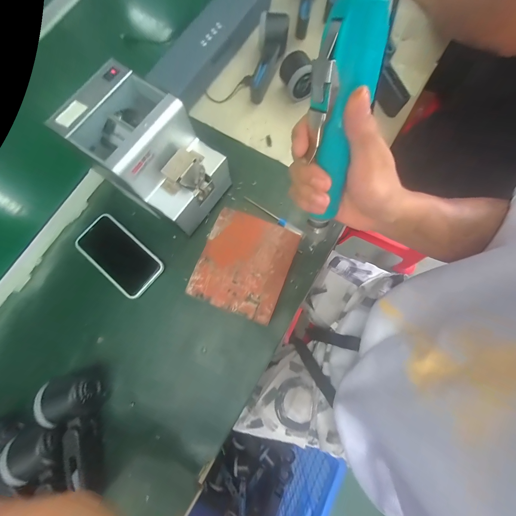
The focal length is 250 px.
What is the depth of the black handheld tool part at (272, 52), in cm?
46.8
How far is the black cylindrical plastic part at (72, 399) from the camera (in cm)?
33.0
